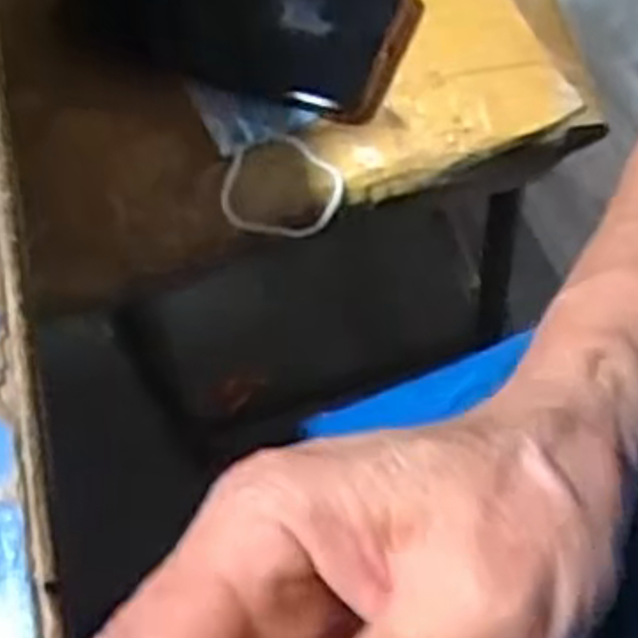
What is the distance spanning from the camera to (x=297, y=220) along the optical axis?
0.56 meters

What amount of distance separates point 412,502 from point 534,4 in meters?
0.45

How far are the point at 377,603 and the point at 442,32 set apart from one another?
0.43 meters

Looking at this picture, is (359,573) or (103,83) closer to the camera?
(359,573)

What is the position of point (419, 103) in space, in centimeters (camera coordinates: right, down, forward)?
(4.9, -10.5, 56.5)

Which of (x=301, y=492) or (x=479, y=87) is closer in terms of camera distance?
(x=301, y=492)

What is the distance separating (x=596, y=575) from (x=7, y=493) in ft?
0.50

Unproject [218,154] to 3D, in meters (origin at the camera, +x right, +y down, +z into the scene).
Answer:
(-0.048, -0.079, 0.565)

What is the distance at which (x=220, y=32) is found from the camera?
58.4cm

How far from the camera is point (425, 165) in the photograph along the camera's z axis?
55.7 centimetres

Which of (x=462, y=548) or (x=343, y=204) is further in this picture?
(x=343, y=204)

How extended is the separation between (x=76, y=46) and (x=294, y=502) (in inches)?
17.15

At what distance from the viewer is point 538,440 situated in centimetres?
21.0

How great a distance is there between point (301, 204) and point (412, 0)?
124 mm

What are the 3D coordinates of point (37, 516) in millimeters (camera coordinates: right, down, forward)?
(-68, 48, 287)

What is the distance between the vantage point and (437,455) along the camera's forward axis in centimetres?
20.6

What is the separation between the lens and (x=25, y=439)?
0.29 meters

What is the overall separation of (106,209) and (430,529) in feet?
1.24

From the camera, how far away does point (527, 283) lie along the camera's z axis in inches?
40.05

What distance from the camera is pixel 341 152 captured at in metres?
0.56

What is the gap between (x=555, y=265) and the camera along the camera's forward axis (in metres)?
1.01
